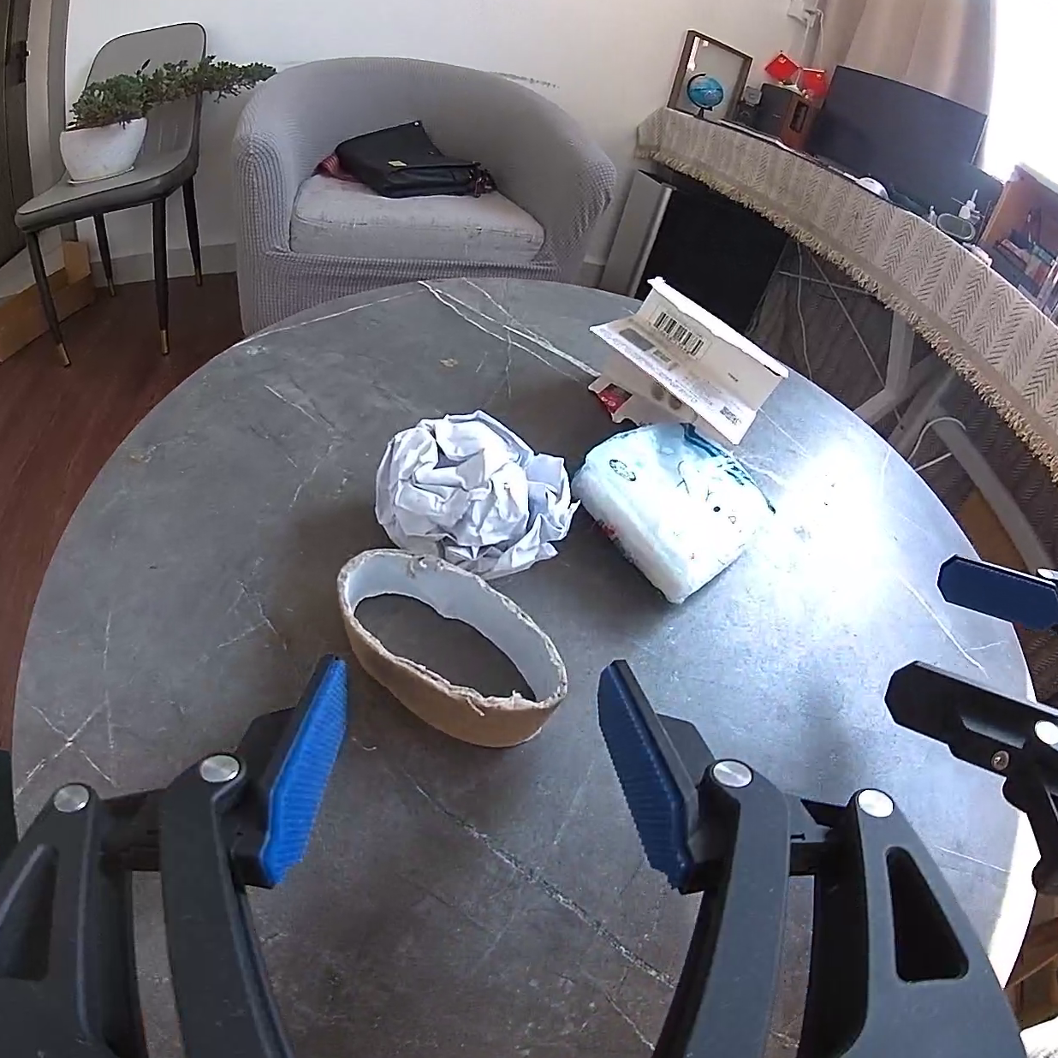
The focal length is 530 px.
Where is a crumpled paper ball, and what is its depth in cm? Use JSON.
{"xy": [476, 494], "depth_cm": 13.4}
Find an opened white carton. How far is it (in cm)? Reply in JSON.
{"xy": [690, 365], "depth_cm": 21.0}
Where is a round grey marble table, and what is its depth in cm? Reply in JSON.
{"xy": [219, 498], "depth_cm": 16.2}
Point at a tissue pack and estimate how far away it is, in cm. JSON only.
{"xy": [673, 507], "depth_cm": 16.2}
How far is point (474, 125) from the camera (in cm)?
97.4
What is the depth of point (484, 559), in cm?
14.0
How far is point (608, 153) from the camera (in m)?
1.244
